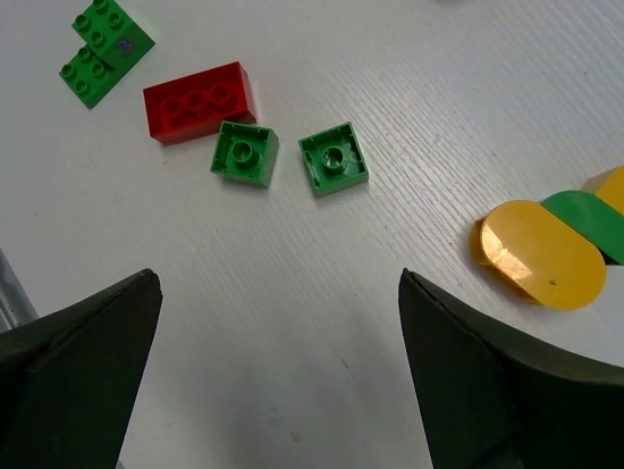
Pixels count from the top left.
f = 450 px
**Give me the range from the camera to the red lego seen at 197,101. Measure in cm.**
27.3 cm

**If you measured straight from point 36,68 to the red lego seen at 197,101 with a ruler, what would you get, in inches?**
5.5 in

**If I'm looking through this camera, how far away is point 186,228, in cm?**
28.4 cm

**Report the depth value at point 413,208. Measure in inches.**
10.4 in

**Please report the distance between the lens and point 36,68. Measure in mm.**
311 mm

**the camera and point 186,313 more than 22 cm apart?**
Yep

